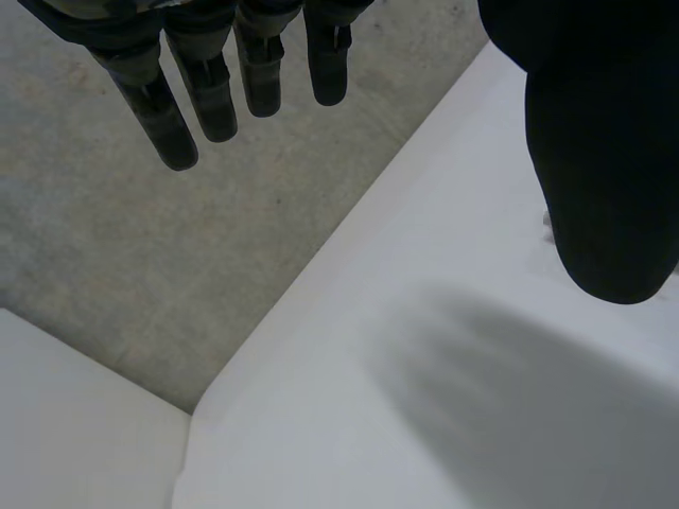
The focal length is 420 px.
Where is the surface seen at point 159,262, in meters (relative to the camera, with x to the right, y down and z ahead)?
(-0.271, 0.007, 0.622)

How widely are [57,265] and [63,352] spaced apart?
12.3 cm

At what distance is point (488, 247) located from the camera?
309 mm

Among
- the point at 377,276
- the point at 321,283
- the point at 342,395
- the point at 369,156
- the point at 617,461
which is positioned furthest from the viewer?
the point at 369,156

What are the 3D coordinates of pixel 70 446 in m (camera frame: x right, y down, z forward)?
(-0.296, 0.207, 0.452)

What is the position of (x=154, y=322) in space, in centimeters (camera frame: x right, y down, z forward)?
(-28.6, 9.9, 63.6)

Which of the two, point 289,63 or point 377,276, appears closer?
point 377,276

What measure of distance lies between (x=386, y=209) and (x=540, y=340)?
1.118 ft

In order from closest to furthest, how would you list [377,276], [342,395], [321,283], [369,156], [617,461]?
1. [617,461]
2. [342,395]
3. [377,276]
4. [321,283]
5. [369,156]

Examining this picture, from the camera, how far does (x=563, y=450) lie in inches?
6.97

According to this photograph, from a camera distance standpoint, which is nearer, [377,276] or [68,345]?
[377,276]

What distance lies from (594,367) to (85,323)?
65.1 centimetres

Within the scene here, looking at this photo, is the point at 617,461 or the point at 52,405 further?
the point at 52,405

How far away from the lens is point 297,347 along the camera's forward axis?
47.8 centimetres

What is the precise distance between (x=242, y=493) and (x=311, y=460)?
95mm

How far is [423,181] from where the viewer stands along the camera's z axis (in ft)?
1.639

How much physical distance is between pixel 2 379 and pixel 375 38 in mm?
675

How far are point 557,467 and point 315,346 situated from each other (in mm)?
289

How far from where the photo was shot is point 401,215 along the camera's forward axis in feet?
1.588

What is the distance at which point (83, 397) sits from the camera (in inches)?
20.91

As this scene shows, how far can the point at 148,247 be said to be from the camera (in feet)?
2.016

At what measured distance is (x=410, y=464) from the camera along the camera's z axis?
23.6 cm

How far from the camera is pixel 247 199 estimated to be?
2.096ft
